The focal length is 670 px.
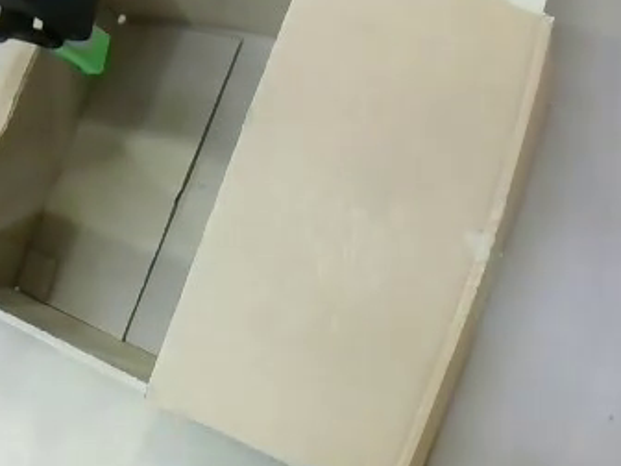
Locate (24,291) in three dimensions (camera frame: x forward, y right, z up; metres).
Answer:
(0.504, -0.231, -0.044)

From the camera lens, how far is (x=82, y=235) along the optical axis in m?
0.50

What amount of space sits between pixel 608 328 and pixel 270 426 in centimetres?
21.5

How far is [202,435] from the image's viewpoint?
32.1cm

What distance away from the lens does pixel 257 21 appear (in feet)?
1.52

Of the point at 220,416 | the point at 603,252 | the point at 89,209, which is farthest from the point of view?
the point at 89,209

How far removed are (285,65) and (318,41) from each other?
0.066 ft

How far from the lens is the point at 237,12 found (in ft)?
1.50

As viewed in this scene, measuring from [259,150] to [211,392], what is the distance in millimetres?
111

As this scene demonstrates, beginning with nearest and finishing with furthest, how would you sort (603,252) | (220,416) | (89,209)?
(220,416) → (603,252) → (89,209)

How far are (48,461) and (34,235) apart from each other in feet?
0.80

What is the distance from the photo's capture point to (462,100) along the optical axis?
30.7 centimetres

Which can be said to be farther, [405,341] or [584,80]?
[584,80]

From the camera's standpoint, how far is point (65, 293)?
19.28 inches

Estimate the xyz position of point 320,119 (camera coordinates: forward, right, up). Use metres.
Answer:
(0.304, 0.005, 0.052)

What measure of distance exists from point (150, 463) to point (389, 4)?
0.26 metres

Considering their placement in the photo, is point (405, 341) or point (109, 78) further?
point (109, 78)

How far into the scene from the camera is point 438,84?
12.11 inches

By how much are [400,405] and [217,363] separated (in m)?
0.08

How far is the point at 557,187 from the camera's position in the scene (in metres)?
0.40

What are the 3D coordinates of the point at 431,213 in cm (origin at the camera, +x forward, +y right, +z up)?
(30.0, 5.5, 0.9)

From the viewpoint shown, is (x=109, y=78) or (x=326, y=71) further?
(x=109, y=78)

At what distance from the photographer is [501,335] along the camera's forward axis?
388 millimetres
